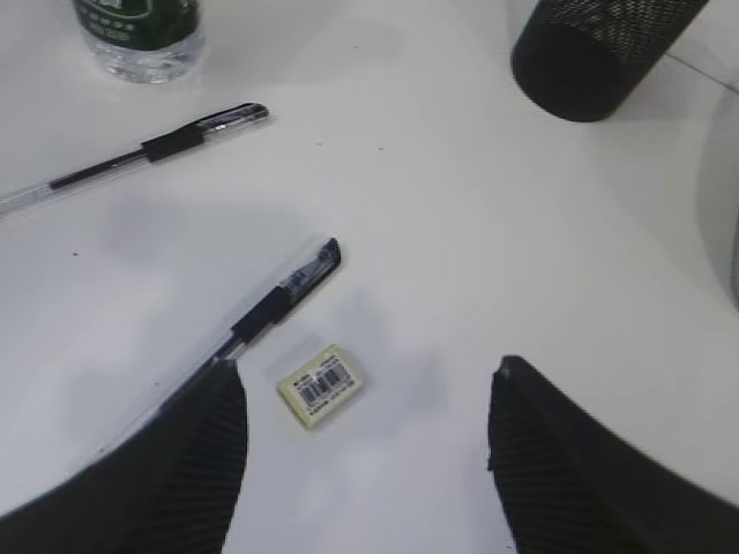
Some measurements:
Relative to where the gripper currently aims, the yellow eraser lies 14 millimetres to the left and 77 millimetres down.
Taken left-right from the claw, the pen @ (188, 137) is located 87 millimetres to the left.
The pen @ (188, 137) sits 292 millimetres from the camera.
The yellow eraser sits 245 millimetres from the camera.
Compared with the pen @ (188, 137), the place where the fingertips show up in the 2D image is lower.
